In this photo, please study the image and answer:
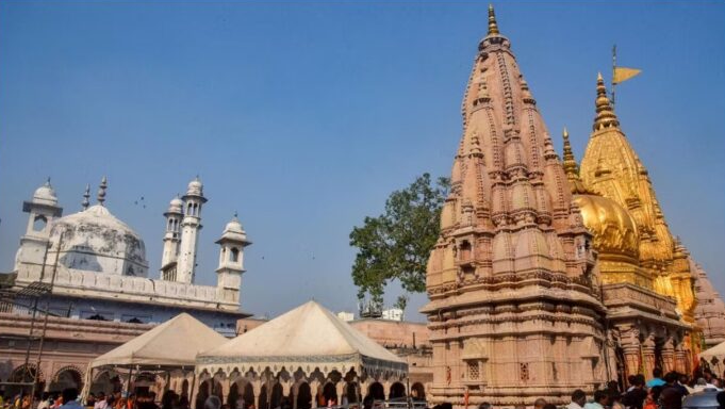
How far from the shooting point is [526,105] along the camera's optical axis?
2401 centimetres

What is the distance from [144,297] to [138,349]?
20516mm

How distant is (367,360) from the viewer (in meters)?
11.8

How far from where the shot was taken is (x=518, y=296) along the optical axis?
18426mm

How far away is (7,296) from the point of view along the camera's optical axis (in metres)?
18.7

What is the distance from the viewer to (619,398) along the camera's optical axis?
8.23 metres

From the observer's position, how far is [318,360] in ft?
38.0

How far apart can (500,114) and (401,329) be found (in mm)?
13944

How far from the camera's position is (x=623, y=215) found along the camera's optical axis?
83.2ft

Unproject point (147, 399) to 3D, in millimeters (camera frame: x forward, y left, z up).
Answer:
(13535, 4918, -4469)

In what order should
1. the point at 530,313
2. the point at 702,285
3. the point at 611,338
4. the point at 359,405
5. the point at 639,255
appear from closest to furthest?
the point at 359,405, the point at 530,313, the point at 611,338, the point at 639,255, the point at 702,285

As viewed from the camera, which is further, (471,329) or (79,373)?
(79,373)

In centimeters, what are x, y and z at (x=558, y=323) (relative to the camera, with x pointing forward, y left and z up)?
(1846, -611, -370)

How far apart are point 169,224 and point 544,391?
3697cm

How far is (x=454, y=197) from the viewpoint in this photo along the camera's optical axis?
22940mm

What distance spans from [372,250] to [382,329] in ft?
14.4

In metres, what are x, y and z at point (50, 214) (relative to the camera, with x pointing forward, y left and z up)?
(33.74, 17.78, -0.58)

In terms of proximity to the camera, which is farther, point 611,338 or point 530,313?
point 611,338

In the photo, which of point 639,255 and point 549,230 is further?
point 639,255

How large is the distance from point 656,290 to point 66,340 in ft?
89.6

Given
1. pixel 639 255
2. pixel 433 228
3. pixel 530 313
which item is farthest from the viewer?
pixel 433 228

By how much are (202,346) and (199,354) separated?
2302 millimetres

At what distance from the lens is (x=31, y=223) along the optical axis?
109 ft
